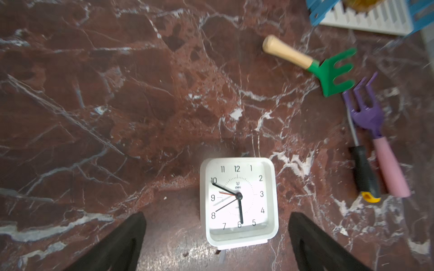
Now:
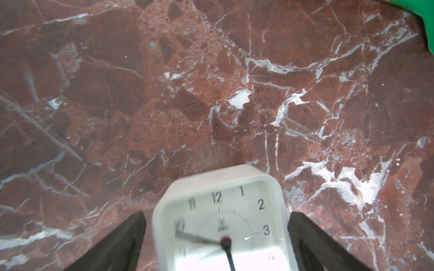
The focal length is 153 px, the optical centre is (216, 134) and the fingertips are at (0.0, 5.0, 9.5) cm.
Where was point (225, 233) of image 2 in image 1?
[239, 190]
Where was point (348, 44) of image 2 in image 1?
[290, 87]
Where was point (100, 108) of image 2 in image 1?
[140, 115]
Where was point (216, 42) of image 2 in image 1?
[221, 78]
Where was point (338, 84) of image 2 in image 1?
[287, 108]
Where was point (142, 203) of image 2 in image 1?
[173, 185]
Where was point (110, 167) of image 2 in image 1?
[148, 159]
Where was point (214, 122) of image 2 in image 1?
[222, 127]
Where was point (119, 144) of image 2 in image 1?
[155, 142]
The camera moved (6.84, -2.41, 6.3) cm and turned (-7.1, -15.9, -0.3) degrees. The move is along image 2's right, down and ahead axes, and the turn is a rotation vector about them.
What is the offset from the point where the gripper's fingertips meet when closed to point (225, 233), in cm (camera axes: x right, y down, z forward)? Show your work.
In image 1: (239, 190)
Lens distortion: small
With the camera's turn undone = (239, 190) rotated by (7.1, 15.9, 0.3) degrees = (283, 173)
Parallax in y = 173 − 233 = -60 px
Pixels from centre = 173 − 134 = 39 px
Depth = (focal length × move down − pixels from centre × move ahead) / parallax = (153 × (-2.41) − 39 × 6.3) / (-60) = (-368.73 − 245.7) / (-60) = -614.43 / (-60) = 10.2 cm
Right of the camera ≈ 0.6 cm
Down from the camera ≈ 6.2 cm
From the fingertips = (right, down, depth) − fingertips = (0.6, 6.2, 10.2) − (0.0, 5.0, 9.5) = (0.6, 1.2, 0.7) cm
Between the fingers? maybe
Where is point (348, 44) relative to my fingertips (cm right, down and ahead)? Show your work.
In image 1: (290, 87)
Lens distortion: small
With the camera's turn undone = (290, 87) rotated by (7.1, 15.9, 0.3) degrees = (359, 53)
Parallax in x = 359 − 348 = 11 px
Pixels from centre = 359 − 216 = 143 px
Depth = (focal length × move right − pixels from centre × move ahead) / parallax = (153 × 6.84 − 143 × 6.3) / 11 = (1046.52 − 900.9) / 11 = 145.62 / 11 = 13.2 cm
Right of the camera ≈ 11.4 cm
Down from the camera ≈ -7.3 cm
From the fingertips = (right, down, depth) − fingertips = (11.4, -7.3, 13.2) − (0.0, 5.0, 9.5) = (11.4, -12.3, 3.7) cm
Between the fingers? no
